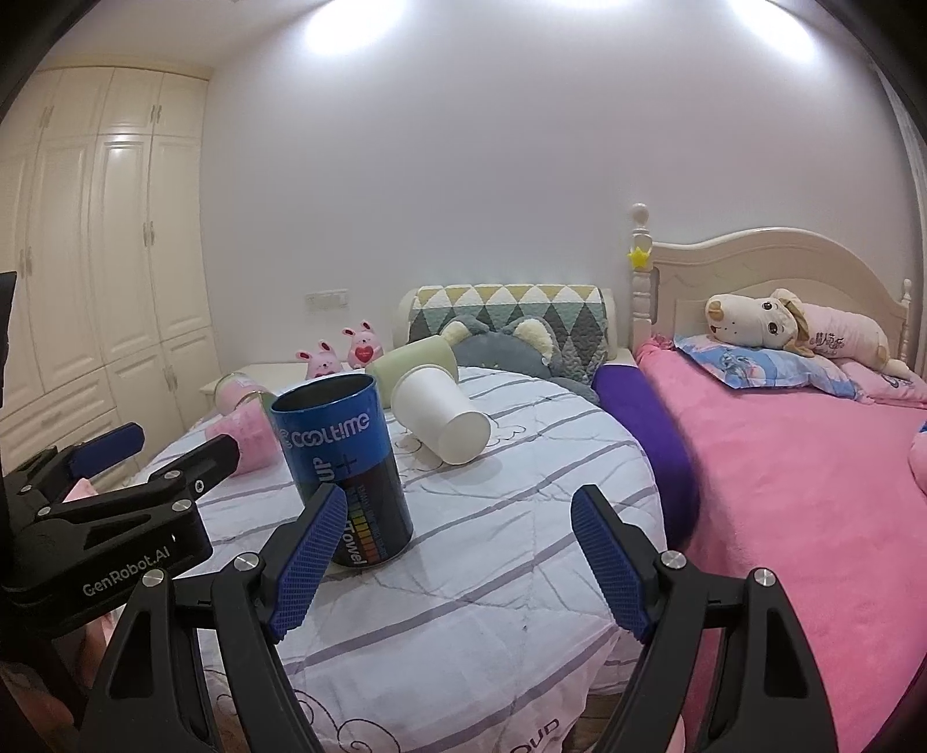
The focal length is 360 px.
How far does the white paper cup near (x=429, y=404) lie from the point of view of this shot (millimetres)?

313 millimetres

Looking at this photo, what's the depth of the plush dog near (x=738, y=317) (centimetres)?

83.2 centimetres

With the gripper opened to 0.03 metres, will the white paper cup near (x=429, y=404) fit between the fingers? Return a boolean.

False

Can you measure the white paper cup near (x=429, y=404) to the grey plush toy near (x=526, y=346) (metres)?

0.752 metres

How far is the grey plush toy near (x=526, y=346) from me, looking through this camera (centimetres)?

101.5 centimetres

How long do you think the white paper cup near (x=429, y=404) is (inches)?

4.2 inches

